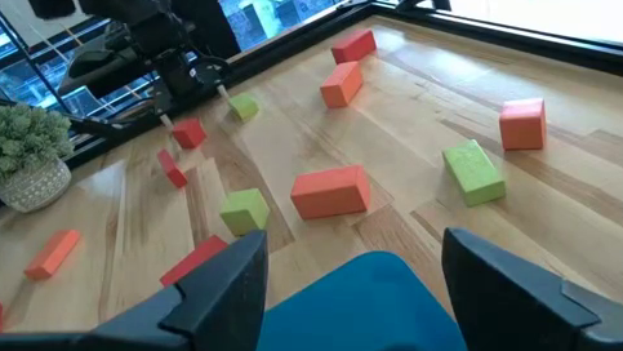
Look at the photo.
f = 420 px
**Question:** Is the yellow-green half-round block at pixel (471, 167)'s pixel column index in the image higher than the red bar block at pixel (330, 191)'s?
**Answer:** yes

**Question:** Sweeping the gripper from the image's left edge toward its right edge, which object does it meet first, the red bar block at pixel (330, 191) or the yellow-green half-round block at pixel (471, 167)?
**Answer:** the red bar block

